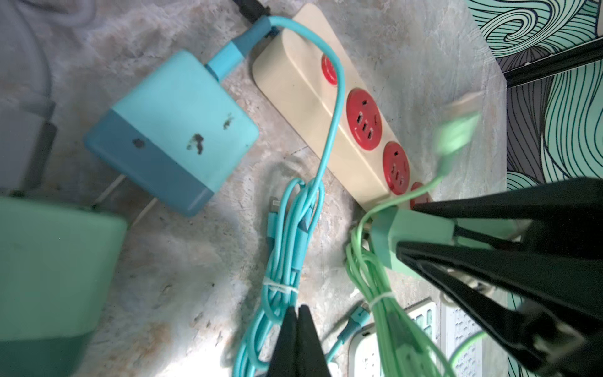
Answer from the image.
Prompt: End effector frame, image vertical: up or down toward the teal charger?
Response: up

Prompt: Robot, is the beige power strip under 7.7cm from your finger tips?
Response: no

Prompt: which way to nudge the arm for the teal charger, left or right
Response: left

